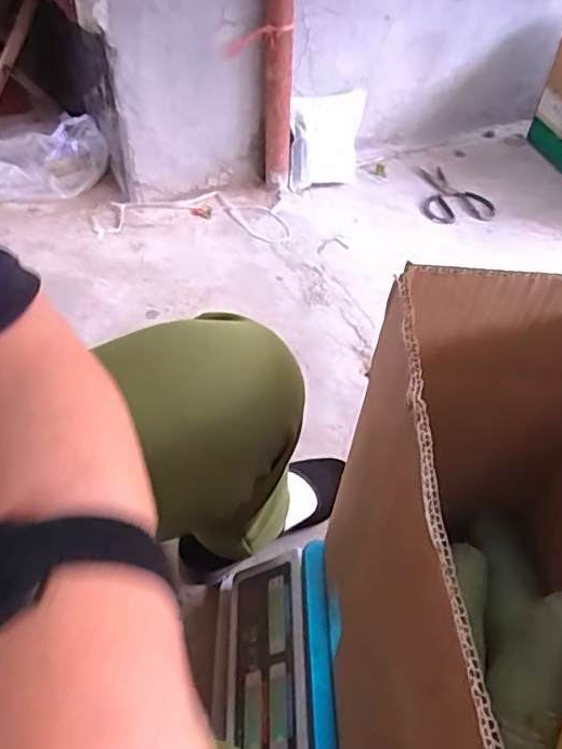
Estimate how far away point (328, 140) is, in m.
1.374
